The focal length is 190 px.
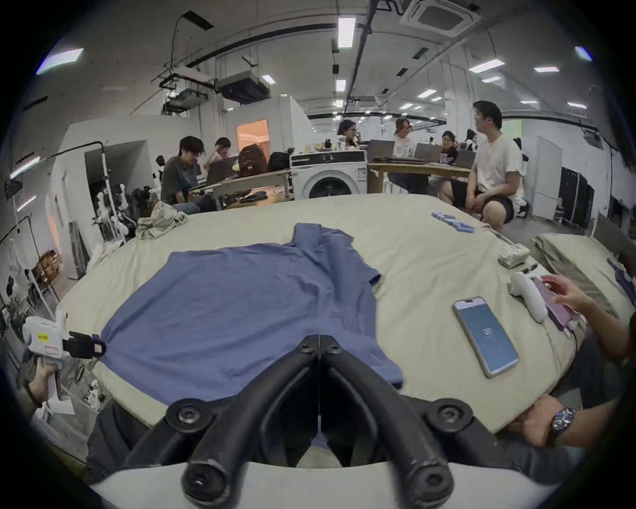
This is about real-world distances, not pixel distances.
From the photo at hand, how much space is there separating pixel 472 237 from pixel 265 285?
2.102ft

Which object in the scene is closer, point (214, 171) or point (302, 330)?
point (302, 330)

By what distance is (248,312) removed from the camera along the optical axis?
0.31 meters

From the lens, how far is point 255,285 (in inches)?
14.79

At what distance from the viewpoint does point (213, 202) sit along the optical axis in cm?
173.2

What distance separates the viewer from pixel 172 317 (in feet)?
0.94

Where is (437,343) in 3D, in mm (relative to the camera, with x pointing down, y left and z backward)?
(127, -171, -216)

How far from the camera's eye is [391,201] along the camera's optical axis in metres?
0.88

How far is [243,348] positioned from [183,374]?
0.326 feet

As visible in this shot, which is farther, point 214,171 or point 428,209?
point 214,171

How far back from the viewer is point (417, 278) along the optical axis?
1.134 ft

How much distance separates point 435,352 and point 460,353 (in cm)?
4.2

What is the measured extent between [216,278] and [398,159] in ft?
4.85

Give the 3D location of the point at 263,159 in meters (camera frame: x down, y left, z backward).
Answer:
(-0.779, 0.447, -1.372)

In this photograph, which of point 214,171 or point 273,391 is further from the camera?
point 214,171

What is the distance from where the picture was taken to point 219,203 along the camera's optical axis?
5.762 feet

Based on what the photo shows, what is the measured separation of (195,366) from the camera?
0.20 meters

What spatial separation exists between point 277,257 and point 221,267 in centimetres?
14.9

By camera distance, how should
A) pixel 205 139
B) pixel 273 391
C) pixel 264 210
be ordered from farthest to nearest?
pixel 205 139 → pixel 264 210 → pixel 273 391

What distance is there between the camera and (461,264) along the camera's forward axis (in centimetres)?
36.4

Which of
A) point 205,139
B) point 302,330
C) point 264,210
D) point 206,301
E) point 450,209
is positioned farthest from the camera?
point 205,139

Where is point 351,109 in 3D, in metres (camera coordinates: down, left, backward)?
(-5.984, -1.376, -6.201)

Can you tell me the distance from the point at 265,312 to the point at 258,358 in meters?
0.10
